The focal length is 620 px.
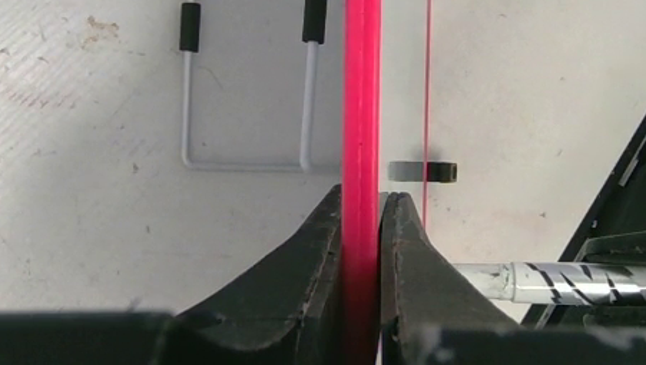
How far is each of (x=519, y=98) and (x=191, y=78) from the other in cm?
24.0

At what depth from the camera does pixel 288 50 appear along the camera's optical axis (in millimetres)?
372

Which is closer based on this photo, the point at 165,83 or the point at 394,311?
the point at 394,311

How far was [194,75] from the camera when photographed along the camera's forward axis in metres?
0.351

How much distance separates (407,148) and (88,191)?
194 millimetres

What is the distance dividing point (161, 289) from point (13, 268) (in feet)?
0.237

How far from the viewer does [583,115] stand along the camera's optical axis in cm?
47.6

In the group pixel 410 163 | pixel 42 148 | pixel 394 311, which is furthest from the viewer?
pixel 410 163

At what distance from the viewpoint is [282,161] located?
0.377 metres

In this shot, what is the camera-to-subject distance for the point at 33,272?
0.329 meters

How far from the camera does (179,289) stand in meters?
0.360

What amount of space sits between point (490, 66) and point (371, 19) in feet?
1.175

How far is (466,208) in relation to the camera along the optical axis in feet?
1.431

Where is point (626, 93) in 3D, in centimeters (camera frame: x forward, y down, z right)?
(49.6, -7.4, 25.7)

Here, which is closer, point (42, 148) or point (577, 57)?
point (42, 148)

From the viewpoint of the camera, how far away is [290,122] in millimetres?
376

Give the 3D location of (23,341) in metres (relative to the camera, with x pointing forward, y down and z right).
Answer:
(0.036, 0.008, -0.016)

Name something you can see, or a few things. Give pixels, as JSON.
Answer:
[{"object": "white wire stand", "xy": [251, 55]}]
